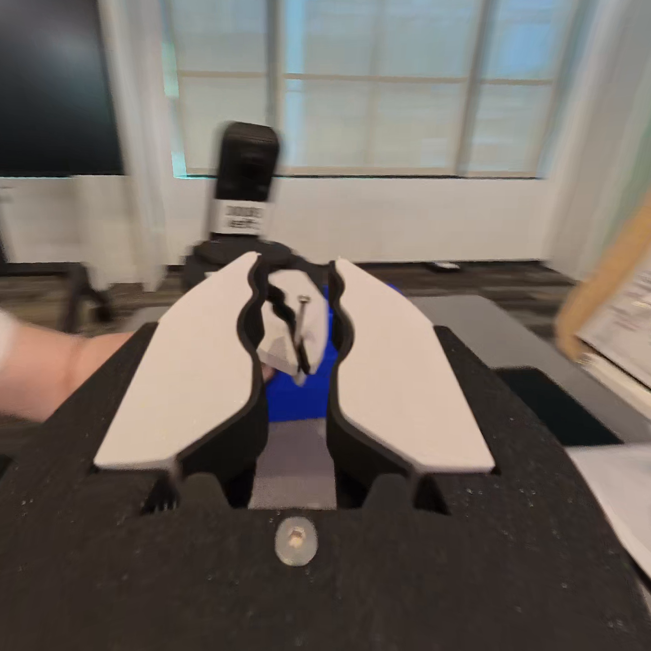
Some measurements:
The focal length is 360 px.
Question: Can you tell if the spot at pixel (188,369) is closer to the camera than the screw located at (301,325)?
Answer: Yes

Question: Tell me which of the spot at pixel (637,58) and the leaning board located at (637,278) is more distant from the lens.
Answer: The spot at pixel (637,58) is farther.

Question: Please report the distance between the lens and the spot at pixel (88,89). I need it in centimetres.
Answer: That's 122.7 centimetres.

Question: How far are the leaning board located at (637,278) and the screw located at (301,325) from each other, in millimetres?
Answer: My estimate is 363 millimetres.

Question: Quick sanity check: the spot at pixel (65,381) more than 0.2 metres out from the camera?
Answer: Yes

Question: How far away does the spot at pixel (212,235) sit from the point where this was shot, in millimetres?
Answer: It's about 267 millimetres away.

